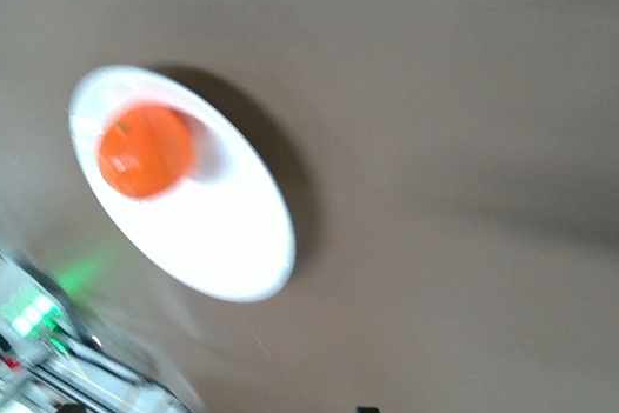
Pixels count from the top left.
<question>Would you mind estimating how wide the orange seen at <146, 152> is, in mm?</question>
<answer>I'd estimate 71 mm.</answer>
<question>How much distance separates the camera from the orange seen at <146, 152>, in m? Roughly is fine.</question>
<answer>0.32 m from the camera.</answer>
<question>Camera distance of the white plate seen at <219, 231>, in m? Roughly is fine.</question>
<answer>Looks like 0.41 m.</answer>
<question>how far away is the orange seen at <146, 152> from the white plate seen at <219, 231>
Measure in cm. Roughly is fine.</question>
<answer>I get 11 cm.</answer>
